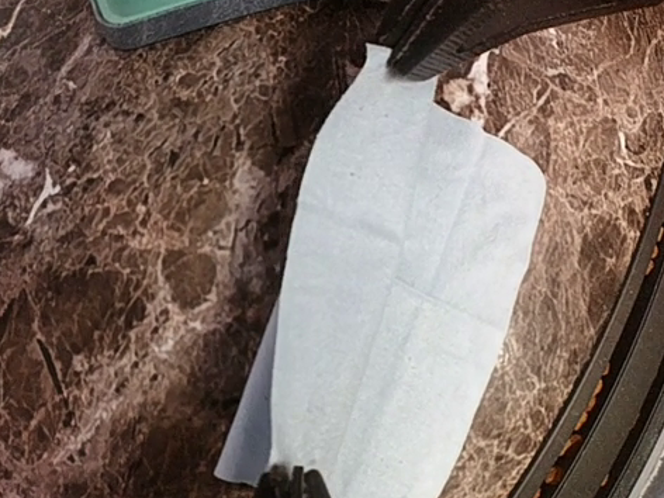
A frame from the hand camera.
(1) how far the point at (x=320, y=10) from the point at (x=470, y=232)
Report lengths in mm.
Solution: 91 mm.
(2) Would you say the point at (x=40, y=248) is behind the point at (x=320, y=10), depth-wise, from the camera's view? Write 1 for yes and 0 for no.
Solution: 0
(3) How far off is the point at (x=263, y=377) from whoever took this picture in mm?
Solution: 131 mm.
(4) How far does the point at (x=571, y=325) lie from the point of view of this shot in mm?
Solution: 159 mm.
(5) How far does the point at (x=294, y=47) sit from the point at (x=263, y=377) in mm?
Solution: 105 mm.
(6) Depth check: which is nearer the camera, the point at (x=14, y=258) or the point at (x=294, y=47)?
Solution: The point at (x=14, y=258).
